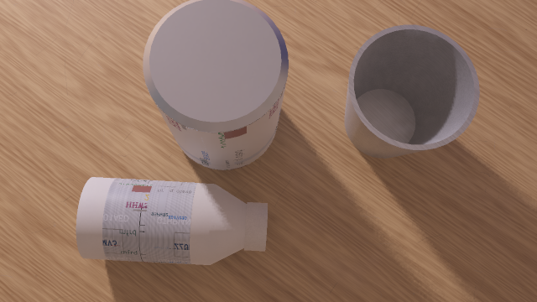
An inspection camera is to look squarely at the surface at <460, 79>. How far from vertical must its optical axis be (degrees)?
81 deg
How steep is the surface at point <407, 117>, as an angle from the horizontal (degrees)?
0 deg
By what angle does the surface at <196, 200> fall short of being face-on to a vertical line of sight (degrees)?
28 deg
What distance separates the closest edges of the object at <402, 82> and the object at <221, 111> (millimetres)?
36mm
